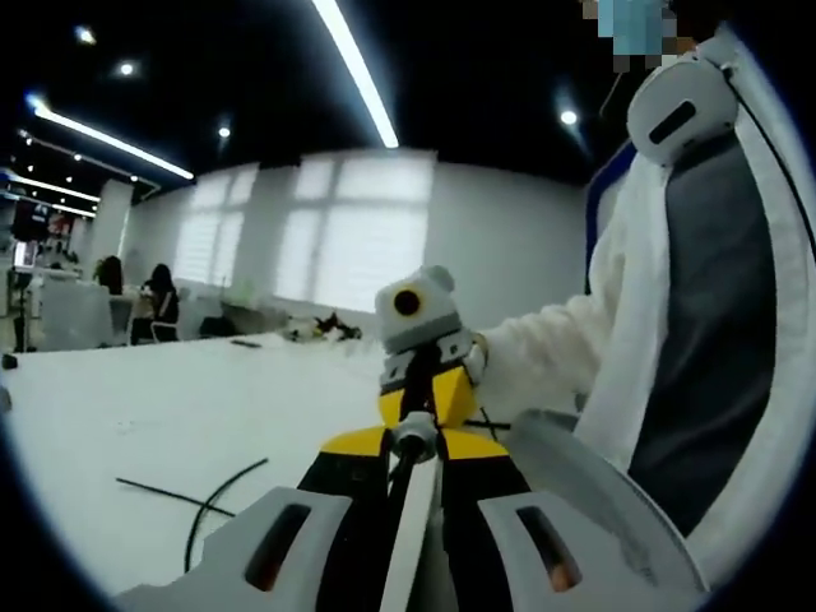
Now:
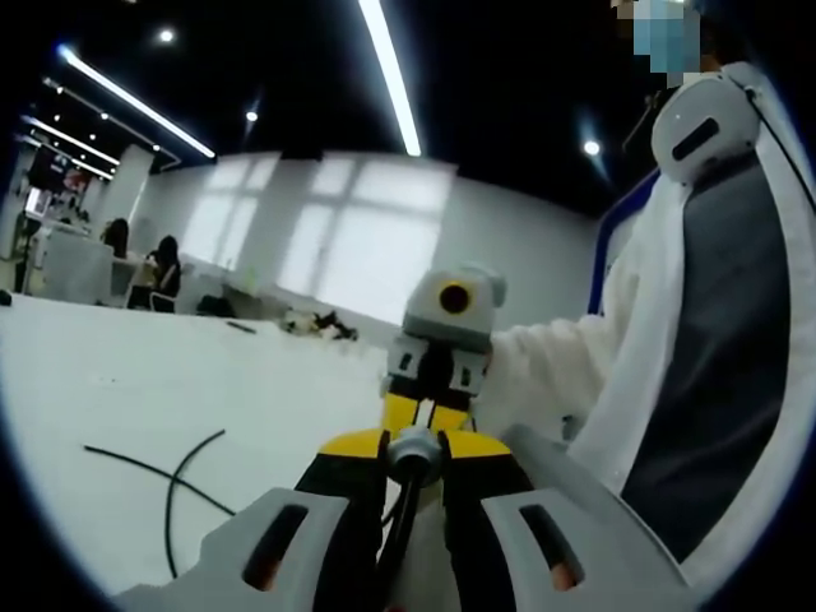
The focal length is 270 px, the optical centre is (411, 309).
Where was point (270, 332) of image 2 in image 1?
[275, 344]
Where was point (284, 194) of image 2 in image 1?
[268, 204]
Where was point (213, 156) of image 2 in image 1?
[192, 177]
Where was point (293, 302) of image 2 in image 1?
[293, 310]
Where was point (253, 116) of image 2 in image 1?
[225, 132]
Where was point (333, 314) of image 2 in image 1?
[334, 316]
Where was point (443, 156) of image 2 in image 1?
[421, 144]
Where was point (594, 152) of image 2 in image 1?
[572, 121]
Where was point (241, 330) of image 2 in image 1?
[246, 347]
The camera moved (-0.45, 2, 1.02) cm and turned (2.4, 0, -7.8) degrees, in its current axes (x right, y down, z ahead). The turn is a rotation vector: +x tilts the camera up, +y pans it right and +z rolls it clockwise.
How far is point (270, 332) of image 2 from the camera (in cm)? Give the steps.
Same point in image 1: (275, 344)
Lens distortion: too large to triangulate
Depth ≈ 134.0 cm
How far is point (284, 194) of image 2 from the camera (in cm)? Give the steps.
Same point in image 1: (268, 204)
Lens distortion: too large to triangulate
Depth ≈ 248.3 cm
